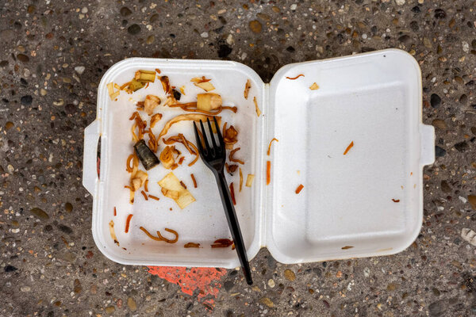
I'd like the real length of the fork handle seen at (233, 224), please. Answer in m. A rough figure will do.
0.11 metres
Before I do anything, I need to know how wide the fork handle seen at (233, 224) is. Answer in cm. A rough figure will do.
1 centimetre
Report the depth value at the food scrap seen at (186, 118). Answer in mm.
601 millimetres
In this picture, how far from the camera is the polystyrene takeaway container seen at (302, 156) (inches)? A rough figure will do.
24 inches
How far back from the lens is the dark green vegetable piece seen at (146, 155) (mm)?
591 millimetres
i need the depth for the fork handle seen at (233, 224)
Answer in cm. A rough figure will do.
56 centimetres
